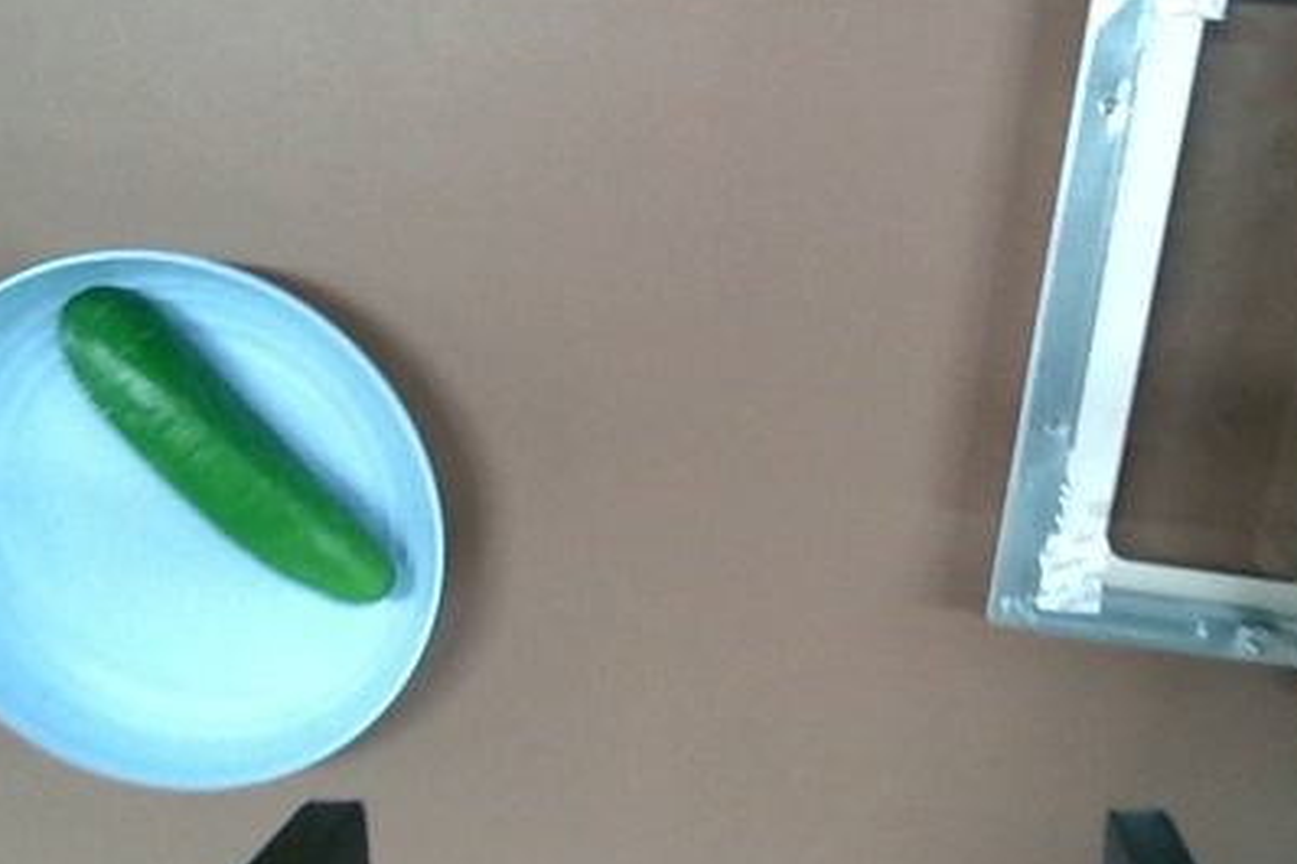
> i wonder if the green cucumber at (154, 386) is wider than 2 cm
yes
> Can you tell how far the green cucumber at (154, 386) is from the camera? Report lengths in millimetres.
Somewhere near 477 mm.
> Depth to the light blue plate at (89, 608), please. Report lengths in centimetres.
It's 53.0 cm away.
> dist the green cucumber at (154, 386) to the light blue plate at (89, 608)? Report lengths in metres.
It's about 0.123 m.
